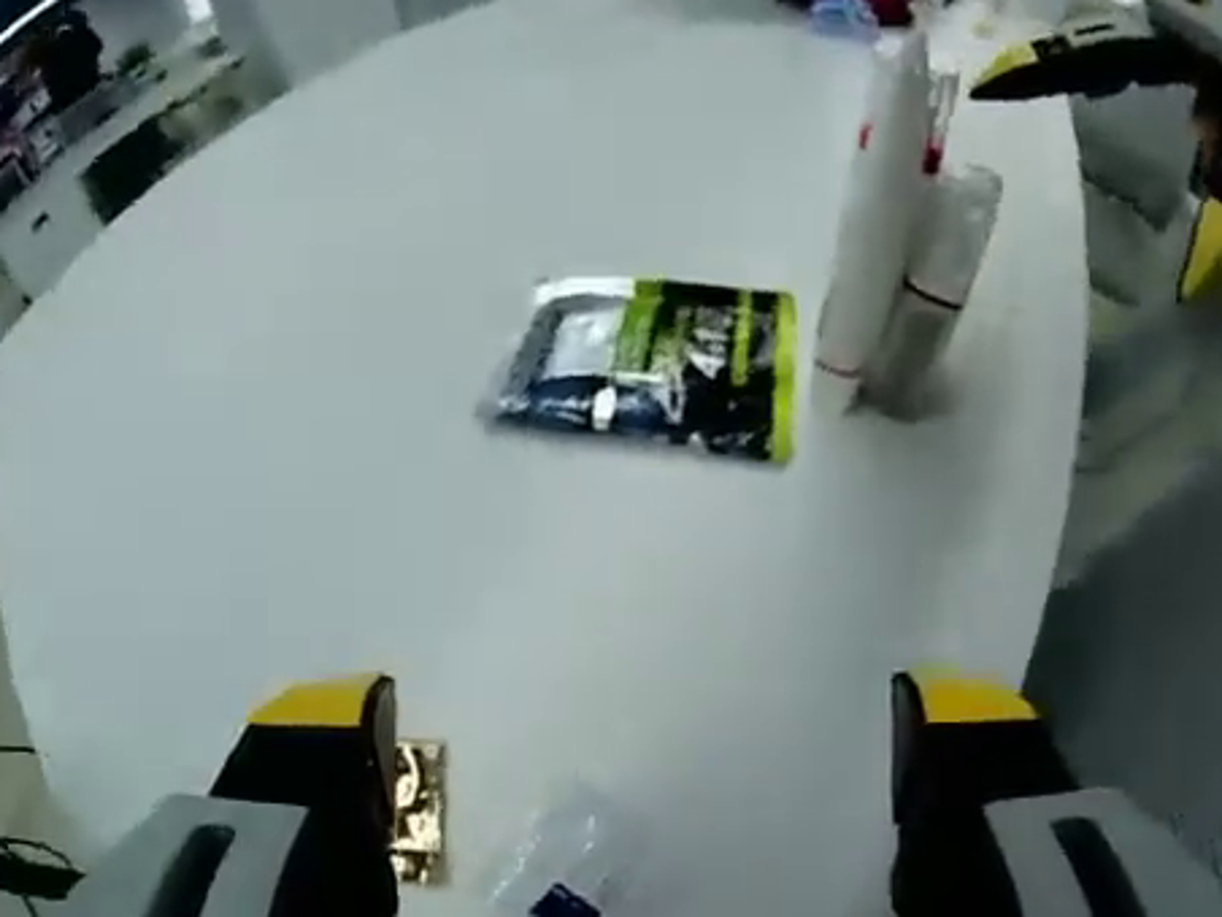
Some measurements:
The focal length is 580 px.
Q1. From the image, estimate how long the green-and-black flat packet really is. (in mm)
A1. 152 mm

Q2. what is distance between the white round table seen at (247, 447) and the gold foil sachet seen at (420, 810)
(in mm)
A2. 235 mm

Q3. Which of the white round table or the gold foil sachet is the shorter distance from the camera?
A3. The gold foil sachet

